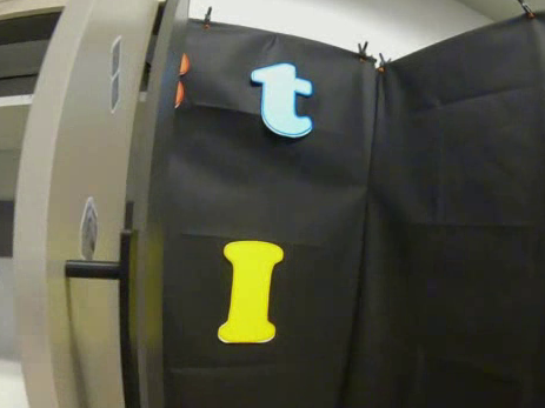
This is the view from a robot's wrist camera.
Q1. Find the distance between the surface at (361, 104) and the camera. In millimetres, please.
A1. 1254 millimetres

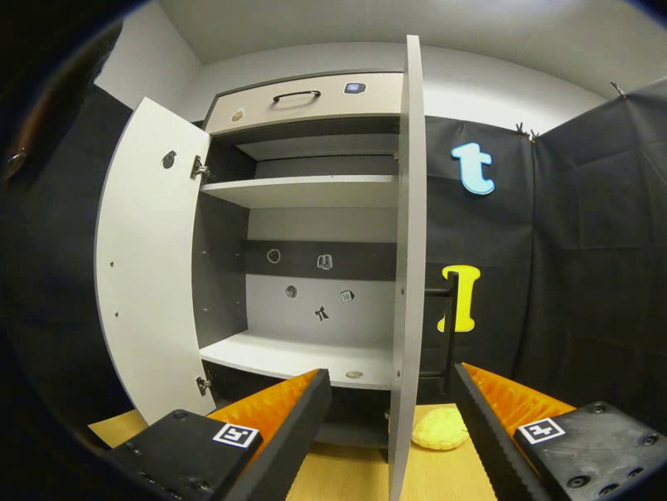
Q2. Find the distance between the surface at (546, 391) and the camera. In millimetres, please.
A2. 693 millimetres

